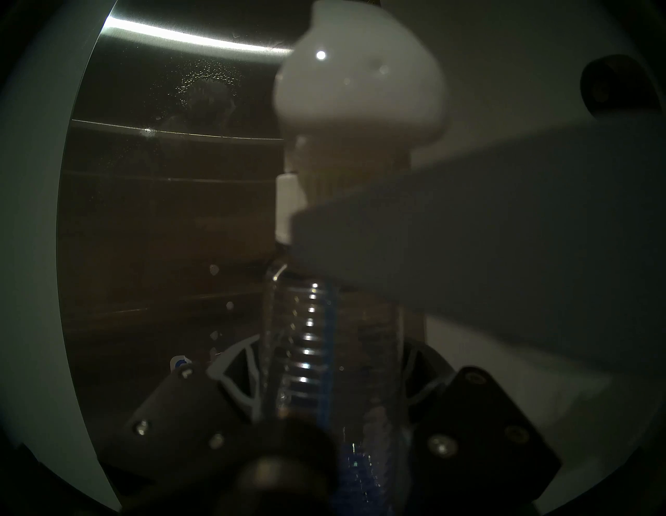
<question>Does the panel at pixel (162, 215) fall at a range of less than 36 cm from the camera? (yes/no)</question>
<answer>Yes</answer>
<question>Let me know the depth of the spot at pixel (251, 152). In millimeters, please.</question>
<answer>194 mm</answer>
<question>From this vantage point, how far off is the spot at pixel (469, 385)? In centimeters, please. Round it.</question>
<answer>7 cm</answer>
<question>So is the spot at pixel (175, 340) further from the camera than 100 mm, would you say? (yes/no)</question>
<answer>Yes</answer>
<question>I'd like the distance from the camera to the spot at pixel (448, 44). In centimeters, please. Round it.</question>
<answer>39 cm</answer>
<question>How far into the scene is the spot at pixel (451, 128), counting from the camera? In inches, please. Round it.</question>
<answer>14 in</answer>
